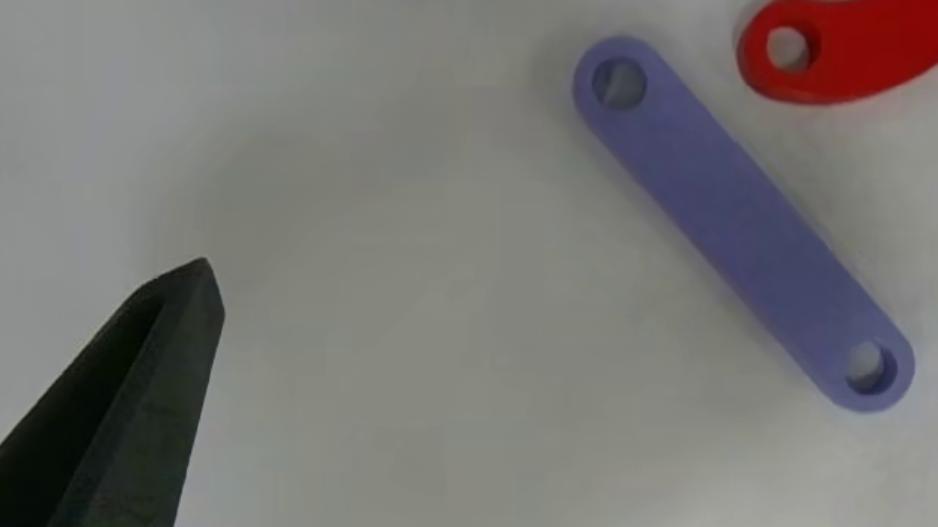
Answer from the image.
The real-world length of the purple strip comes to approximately 87 mm.
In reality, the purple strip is 18 mm wide.
